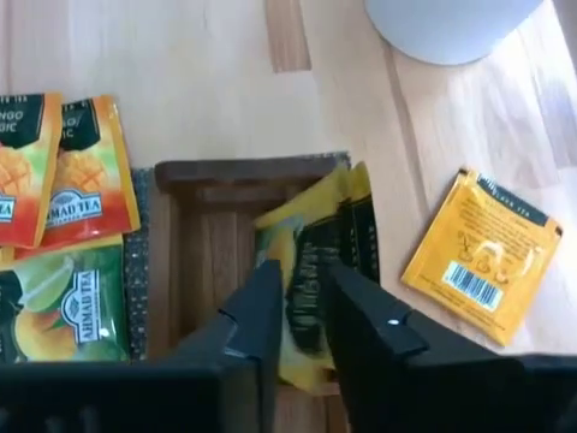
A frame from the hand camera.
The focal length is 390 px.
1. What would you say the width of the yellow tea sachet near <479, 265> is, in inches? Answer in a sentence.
Edge to edge, the yellow tea sachet near <479, 265> spans 2.5 in.
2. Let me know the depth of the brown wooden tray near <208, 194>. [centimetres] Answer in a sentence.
The range from the camera to the brown wooden tray near <208, 194> is 19.5 cm.
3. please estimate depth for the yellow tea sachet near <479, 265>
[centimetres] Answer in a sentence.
The yellow tea sachet near <479, 265> lies at roughly 20.1 cm from the camera.
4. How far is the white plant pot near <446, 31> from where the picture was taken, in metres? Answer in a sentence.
The camera sees the white plant pot near <446, 31> at a depth of 0.202 m.
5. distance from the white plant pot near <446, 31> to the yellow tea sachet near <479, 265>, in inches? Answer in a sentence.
The direct distance between the white plant pot near <446, 31> and the yellow tea sachet near <479, 265> works out to 4.8 in.
